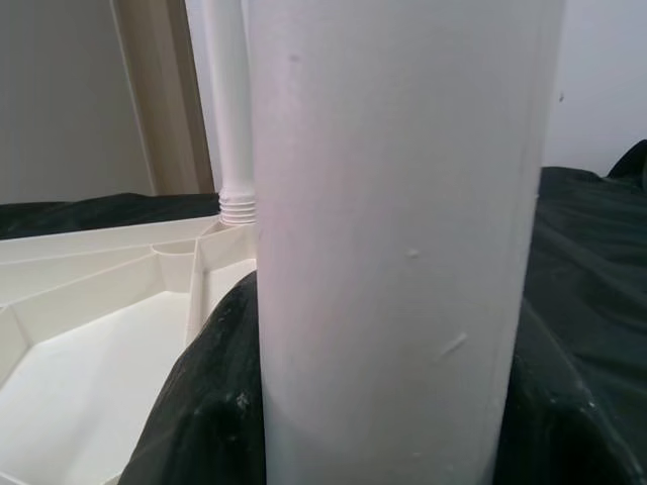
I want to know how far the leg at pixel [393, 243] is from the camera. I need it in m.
That's 0.05m.
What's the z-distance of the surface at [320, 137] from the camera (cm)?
Close to 5cm.
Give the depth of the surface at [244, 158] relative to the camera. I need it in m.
The camera is 0.31m from the surface at [244, 158].
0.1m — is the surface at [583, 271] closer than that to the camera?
No.
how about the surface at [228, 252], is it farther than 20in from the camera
No.
